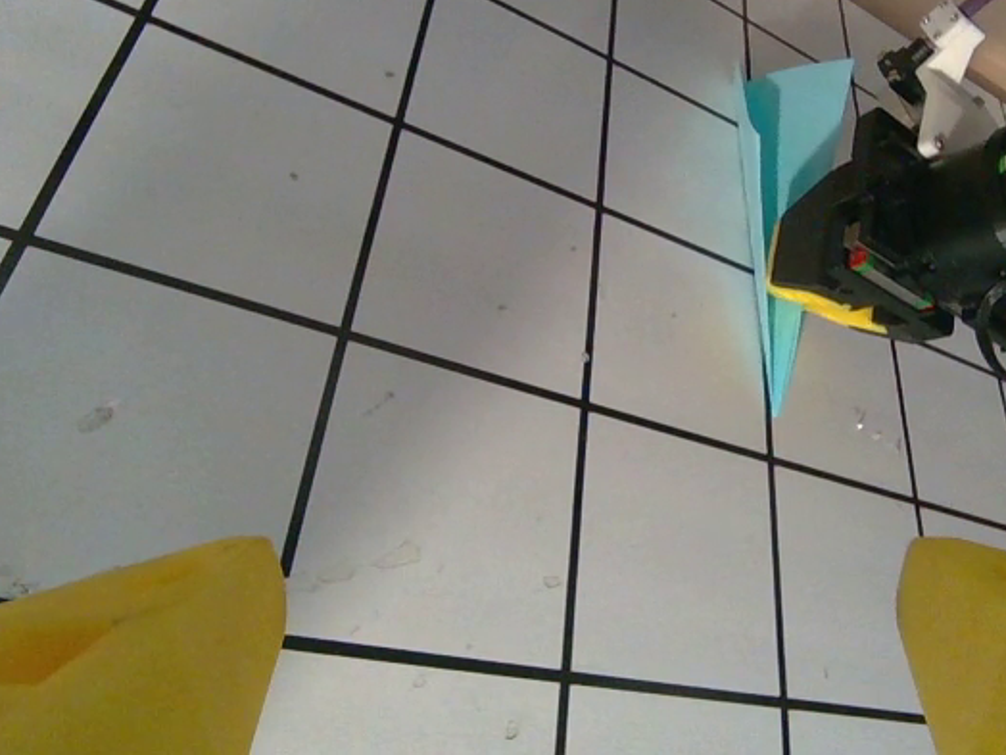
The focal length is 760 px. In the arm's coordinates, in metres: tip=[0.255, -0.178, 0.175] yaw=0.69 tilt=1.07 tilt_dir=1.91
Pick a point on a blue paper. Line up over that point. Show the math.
Blue paper: at (793, 110)
Spot straight below the gripper: (277, 656)
Gap right in the image ~ 0.219 m
Gap up in the image ~ 0.284 m
Image right, in the arm's axes = (cos(yaw), sin(yaw)) = (cos(0.69), sin(0.69)) = (0.771, 0.637)
Image up, in the arm's axes = (-sin(yaw), cos(yaw)) = (-0.637, 0.771)
Move = gap right * image right + gap up * image up = 0.219 * (0.771, 0.637) + 0.284 * (-0.637, 0.771) = (-0.012, 0.358) m
Target = tip + move = (0.255, -0.178) + (-0.012, 0.358) = (0.243, 0.180) m
Length of the move = sqrt((-0.012)**2 + 0.358**2) = 0.358 m
Already lined up (within 0.02 m)? 0.358 >= 0.02, so no
